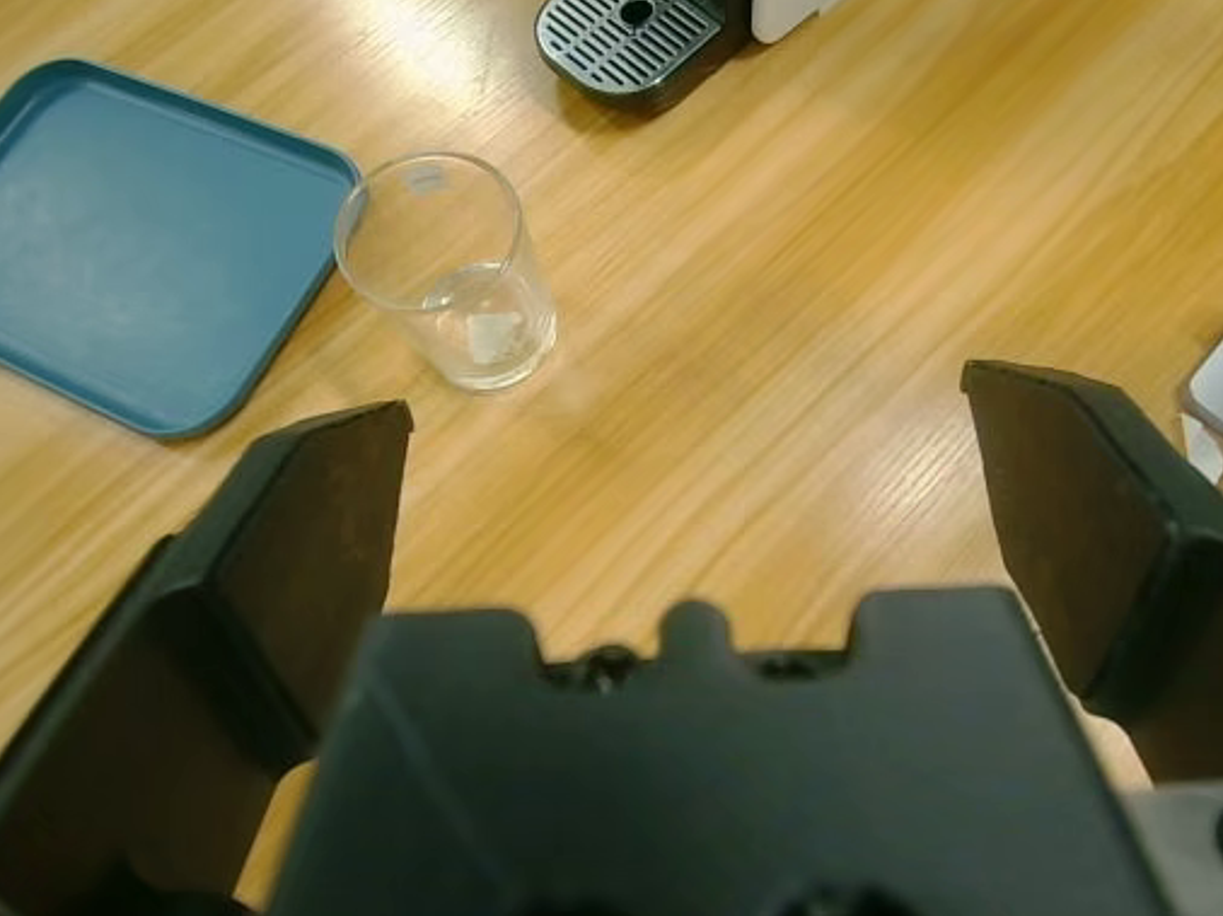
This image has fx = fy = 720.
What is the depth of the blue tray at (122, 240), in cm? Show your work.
Physical size ≈ 17.3 cm
Edges: (44, 384), (186, 98)
Size in the image = sqrt((186 - 44)^2 + (384 - 98)^2) = 319 px
Depth = focal length * physical size / size in the image = 720 * 17.3 / 319 = 39.0 cm
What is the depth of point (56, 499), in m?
0.334
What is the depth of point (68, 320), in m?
0.360
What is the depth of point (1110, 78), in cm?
38.5
